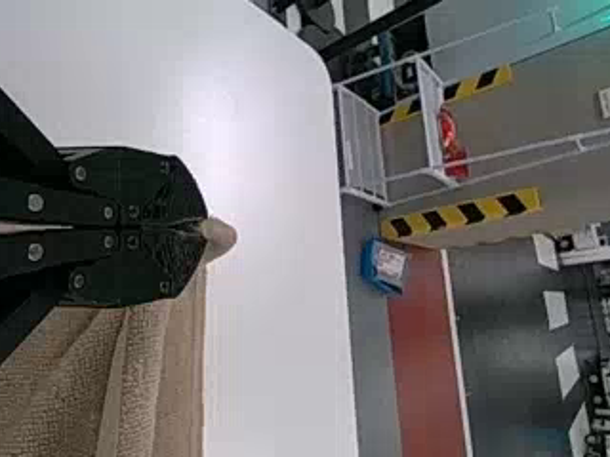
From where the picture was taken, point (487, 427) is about 293 centimetres away.
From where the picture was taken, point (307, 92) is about 48 centimetres away.
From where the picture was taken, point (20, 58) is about 27 centimetres away.
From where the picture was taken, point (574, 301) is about 785 centimetres away.
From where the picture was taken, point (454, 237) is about 231 centimetres away.
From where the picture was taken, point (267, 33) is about 45 centimetres away.
